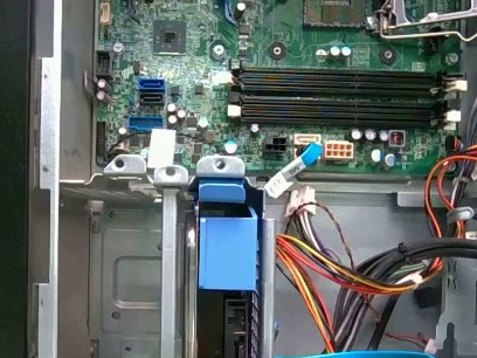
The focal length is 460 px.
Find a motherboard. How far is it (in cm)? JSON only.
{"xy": [241, 43], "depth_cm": 30.5}
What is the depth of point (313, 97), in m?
0.304
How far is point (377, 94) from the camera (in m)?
0.302
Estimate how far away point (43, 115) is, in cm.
15.6
